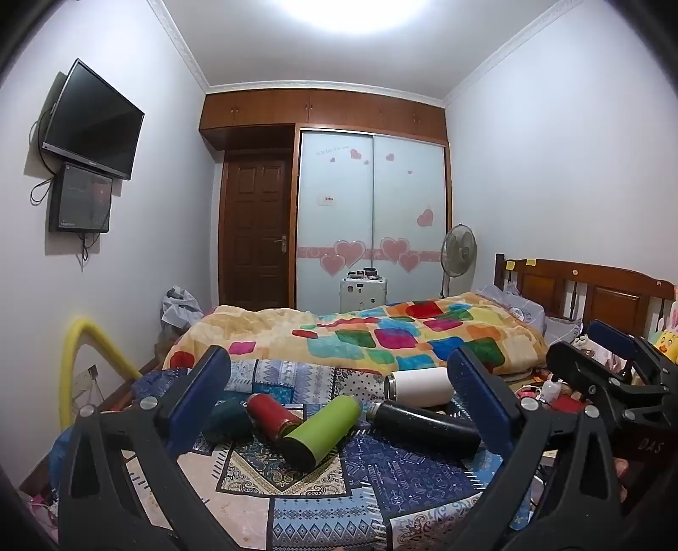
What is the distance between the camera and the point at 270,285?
2906 millimetres

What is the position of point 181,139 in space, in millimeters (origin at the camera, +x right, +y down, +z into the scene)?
(-1393, -1179, 1763)

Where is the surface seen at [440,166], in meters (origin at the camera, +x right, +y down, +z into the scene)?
(1.045, -1.102, 2.403)

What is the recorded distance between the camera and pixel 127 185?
3.727ft

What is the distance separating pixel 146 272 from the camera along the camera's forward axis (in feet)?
4.767

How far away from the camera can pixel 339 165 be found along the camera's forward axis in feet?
7.582

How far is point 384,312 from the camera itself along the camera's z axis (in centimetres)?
134.4

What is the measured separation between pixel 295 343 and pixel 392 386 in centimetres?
42.5

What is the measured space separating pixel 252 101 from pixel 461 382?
9.287 ft

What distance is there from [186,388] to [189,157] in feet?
8.539

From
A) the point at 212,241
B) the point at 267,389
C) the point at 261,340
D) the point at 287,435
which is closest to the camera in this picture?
the point at 287,435

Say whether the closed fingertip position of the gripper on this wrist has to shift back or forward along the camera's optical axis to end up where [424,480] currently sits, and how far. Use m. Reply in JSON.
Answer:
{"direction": "forward", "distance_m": 0.140}

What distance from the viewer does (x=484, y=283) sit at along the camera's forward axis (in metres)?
1.916

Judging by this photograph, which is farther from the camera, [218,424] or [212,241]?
[212,241]

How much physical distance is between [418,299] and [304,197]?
1.458m

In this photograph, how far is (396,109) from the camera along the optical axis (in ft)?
7.464

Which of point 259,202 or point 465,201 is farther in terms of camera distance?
point 259,202

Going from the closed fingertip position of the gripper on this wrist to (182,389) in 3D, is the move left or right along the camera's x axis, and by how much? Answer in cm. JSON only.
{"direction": "left", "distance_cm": 5.5}

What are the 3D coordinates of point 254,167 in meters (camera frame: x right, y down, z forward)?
(-1.009, -1.247, 2.778)

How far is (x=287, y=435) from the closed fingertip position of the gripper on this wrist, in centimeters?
28.9

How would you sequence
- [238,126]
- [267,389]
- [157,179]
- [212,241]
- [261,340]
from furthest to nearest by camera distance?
[212,241], [238,126], [157,179], [261,340], [267,389]

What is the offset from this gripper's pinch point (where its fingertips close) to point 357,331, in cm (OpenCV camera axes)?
(6.8, 19.4, 87.2)

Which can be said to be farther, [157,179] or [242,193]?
[242,193]

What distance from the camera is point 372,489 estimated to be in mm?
266

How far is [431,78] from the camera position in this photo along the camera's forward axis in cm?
187.8

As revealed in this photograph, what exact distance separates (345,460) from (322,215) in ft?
7.151

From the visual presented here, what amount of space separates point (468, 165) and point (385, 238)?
1085 millimetres
